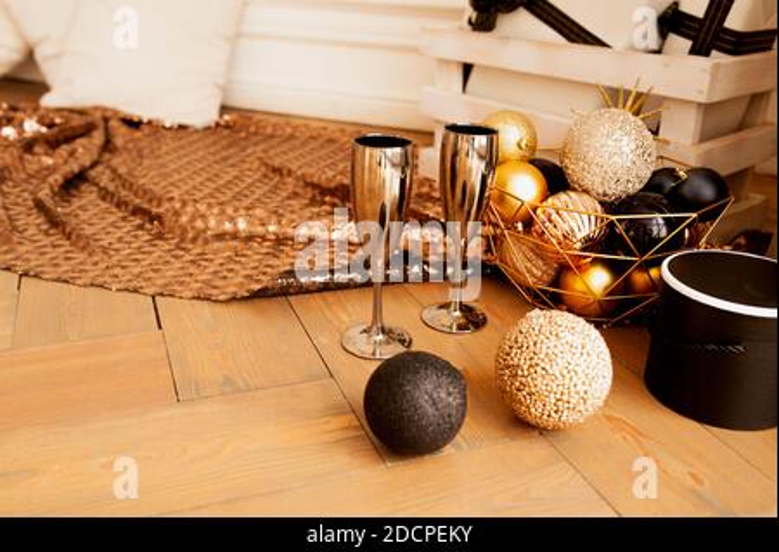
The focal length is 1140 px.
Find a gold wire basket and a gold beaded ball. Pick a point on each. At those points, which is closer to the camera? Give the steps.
Gold wire basket: pixel (560, 260), depth ~ 119.8 cm
Gold beaded ball: pixel (553, 369), depth ~ 98.9 cm
Compare the depths: 98.9 < 119.8
Answer: gold beaded ball
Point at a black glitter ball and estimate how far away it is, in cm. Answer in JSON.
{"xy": [416, 402], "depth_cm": 97.1}
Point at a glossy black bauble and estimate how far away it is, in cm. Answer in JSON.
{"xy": [646, 225], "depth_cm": 116.9}
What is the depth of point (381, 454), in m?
1.009
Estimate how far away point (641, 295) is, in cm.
120.0
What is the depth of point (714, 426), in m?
1.032
